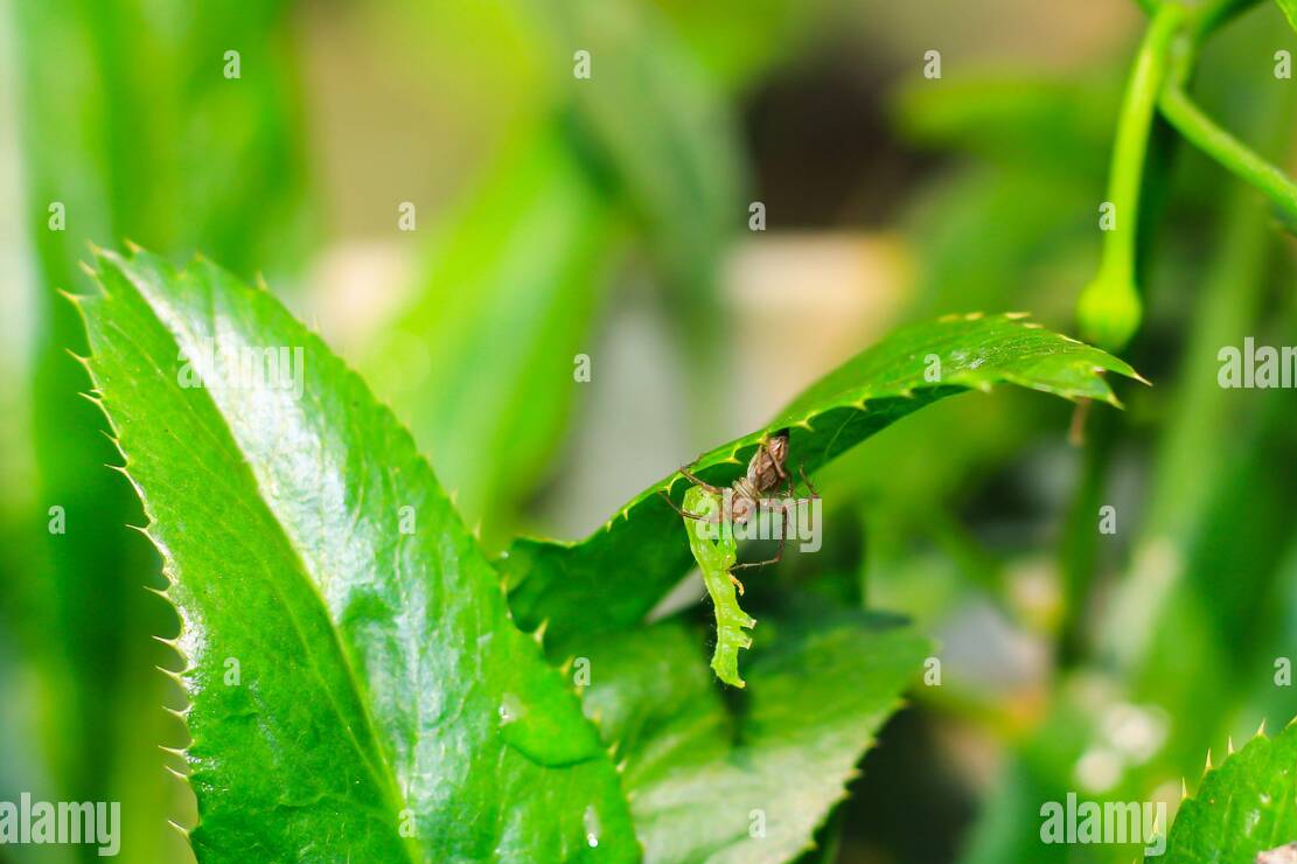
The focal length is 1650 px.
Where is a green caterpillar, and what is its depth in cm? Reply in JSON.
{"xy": [718, 580], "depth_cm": 12.4}
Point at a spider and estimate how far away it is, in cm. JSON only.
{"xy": [753, 490], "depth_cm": 13.8}
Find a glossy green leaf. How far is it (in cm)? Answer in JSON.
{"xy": [360, 677], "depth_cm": 13.1}
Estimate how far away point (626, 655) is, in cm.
14.6
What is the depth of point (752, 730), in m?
0.15
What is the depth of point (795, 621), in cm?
15.4
